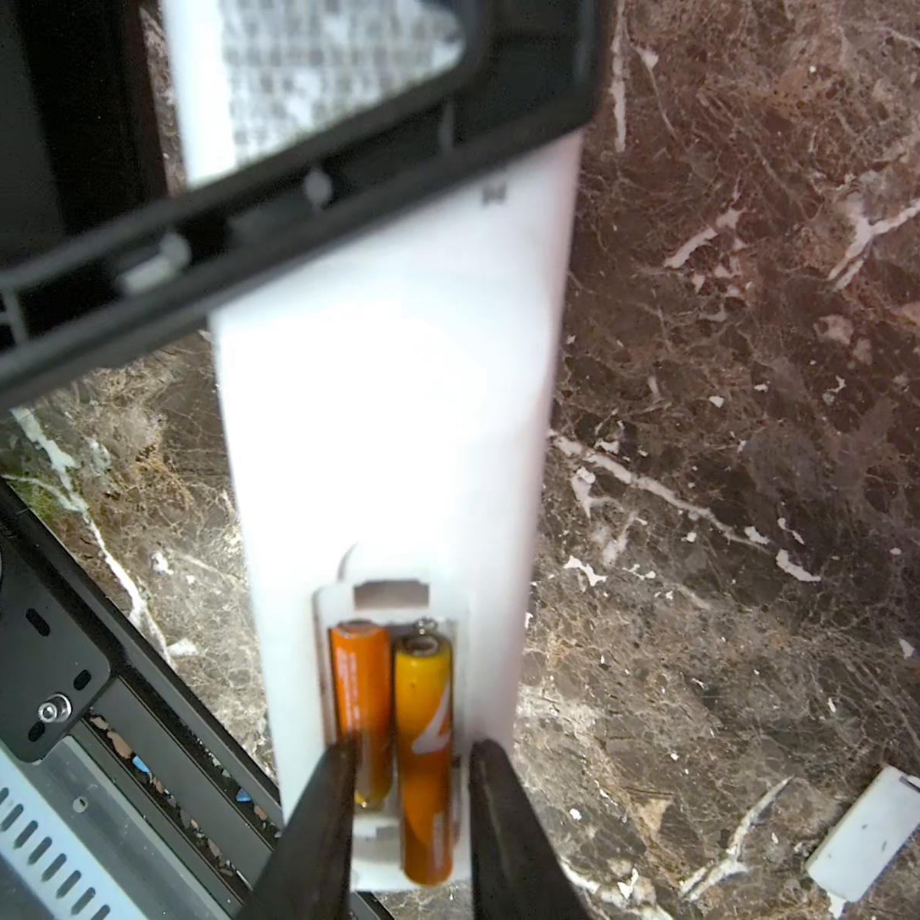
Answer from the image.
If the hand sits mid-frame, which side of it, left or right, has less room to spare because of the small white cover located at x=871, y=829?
Right
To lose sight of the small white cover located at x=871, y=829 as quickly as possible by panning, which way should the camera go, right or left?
Left
